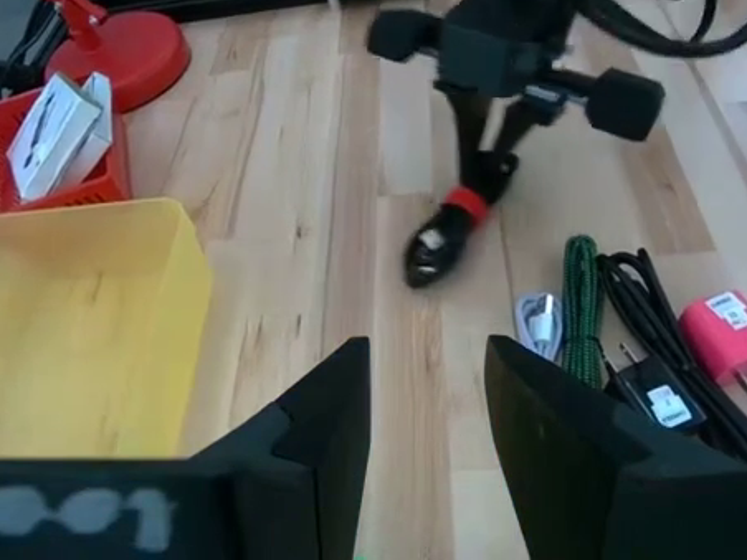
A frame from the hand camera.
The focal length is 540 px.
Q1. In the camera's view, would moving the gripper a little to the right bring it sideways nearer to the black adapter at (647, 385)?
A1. yes

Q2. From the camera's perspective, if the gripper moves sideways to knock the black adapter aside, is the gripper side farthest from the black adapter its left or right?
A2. left

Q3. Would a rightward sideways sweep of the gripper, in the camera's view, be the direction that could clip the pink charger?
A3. yes

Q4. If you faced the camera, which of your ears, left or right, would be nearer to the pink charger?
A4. left

